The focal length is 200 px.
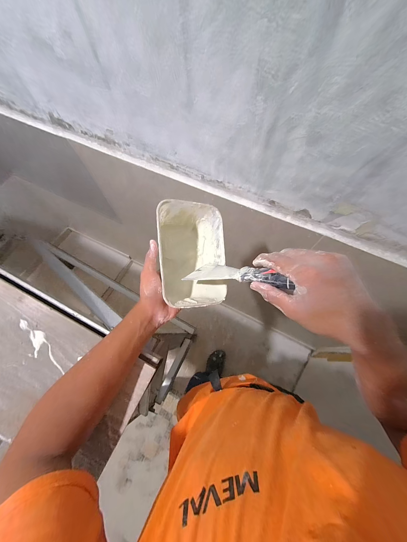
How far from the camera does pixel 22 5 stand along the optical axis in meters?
0.374

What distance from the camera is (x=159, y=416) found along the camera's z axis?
124.0 cm

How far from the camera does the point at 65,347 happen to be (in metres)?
0.364

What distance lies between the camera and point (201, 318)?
1446 millimetres

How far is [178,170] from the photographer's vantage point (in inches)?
20.93

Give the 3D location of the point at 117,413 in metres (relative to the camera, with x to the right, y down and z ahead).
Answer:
(-0.146, 0.240, 0.337)

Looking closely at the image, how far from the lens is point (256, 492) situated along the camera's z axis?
0.192 meters

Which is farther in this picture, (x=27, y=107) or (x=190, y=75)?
(x=27, y=107)

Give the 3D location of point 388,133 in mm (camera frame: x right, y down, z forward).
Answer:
(259, -193, 279)

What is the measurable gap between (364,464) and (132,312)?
34.6cm

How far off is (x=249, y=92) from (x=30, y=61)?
0.543 m

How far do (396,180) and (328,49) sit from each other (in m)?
0.216

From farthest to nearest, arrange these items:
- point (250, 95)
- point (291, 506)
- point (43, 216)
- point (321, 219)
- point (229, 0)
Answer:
1. point (43, 216)
2. point (321, 219)
3. point (250, 95)
4. point (229, 0)
5. point (291, 506)

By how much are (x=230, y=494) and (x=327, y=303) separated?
0.685ft

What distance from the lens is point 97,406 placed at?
0.286m

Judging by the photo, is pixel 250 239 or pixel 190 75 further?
pixel 250 239

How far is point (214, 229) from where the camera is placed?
1.219 ft

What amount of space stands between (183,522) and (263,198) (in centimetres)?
52.8

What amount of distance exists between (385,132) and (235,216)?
42.0 cm

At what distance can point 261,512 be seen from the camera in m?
0.176

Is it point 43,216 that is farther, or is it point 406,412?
point 43,216

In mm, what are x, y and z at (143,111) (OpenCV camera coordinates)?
(-130, -346, 434)

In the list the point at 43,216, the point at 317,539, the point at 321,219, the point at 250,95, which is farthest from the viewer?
the point at 43,216
